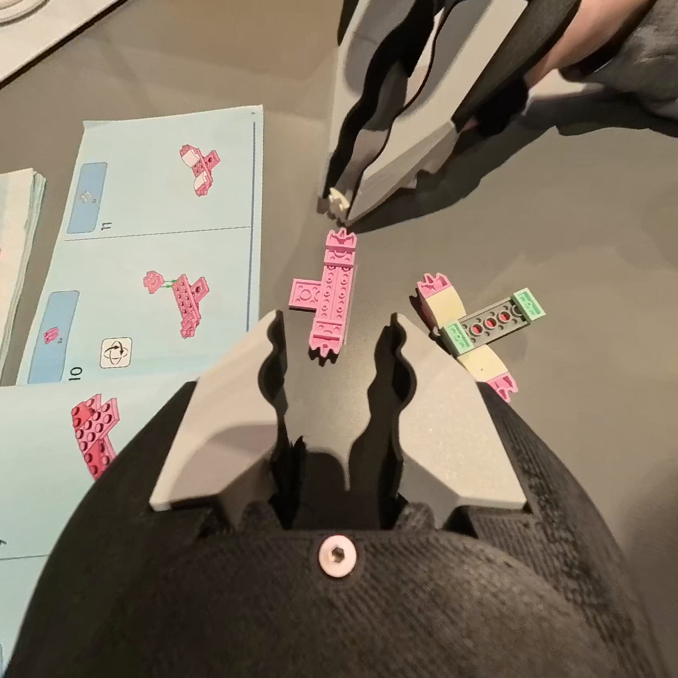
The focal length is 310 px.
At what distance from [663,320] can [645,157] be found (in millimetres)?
108

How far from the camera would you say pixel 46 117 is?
0.225 m

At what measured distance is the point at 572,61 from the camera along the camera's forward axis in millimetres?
167

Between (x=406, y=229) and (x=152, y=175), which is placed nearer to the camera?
(x=406, y=229)

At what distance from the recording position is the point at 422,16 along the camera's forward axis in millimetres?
137

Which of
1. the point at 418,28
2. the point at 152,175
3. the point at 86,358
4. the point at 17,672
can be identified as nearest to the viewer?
the point at 17,672

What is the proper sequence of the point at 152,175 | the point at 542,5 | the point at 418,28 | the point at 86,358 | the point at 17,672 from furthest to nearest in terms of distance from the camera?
the point at 152,175
the point at 86,358
the point at 418,28
the point at 542,5
the point at 17,672

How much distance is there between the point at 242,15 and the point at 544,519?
0.367m

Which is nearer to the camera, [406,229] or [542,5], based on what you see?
[542,5]

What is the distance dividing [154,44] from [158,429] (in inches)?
12.43

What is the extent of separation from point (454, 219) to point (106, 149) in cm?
23.4

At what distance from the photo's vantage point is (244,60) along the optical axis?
0.768ft

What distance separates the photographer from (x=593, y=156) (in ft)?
0.627

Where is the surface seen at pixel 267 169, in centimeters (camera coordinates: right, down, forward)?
(-4.6, -10.8, 20.1)

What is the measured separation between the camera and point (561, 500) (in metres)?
0.061

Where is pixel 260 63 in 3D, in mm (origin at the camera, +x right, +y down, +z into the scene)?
(-58, -202, 232)

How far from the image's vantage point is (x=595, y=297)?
16.2 cm

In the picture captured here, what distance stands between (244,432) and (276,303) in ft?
0.342

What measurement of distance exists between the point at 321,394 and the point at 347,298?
5.2cm

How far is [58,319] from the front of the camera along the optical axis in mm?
172

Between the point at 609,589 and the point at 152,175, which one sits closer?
the point at 609,589

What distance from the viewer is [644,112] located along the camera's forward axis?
0.656ft

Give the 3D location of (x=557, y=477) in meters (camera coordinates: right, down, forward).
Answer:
(0.048, 0.030, 0.065)
